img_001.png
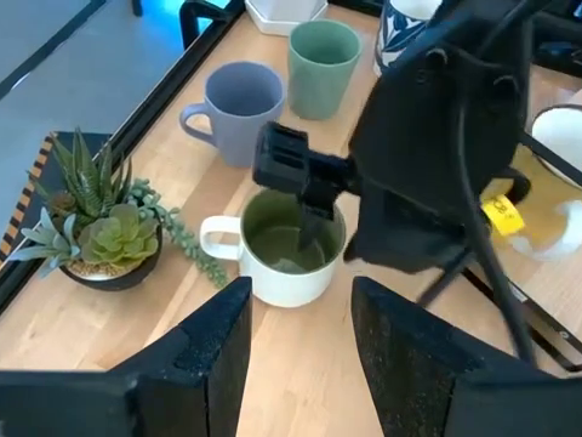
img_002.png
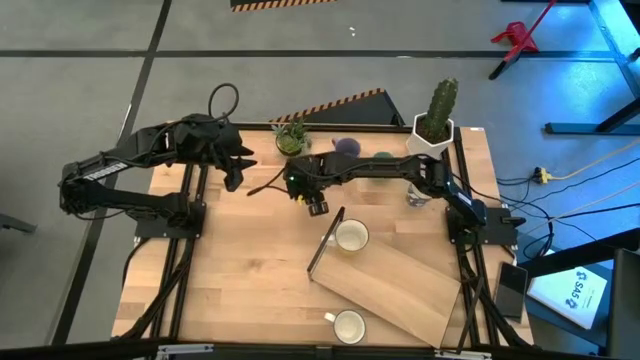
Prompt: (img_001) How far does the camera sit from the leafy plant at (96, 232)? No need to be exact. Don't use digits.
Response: Thirteen inches

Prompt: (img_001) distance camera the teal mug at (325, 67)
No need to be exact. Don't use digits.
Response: Eighteen inches

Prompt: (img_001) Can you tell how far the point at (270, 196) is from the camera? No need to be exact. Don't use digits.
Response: Fifteen inches

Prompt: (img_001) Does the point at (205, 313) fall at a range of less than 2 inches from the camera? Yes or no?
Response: No

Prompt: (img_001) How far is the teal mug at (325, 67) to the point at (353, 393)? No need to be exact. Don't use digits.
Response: Fourteen inches

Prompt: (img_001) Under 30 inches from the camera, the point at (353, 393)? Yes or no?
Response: Yes

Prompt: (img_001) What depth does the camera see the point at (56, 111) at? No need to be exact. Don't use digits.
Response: Sixty-four inches

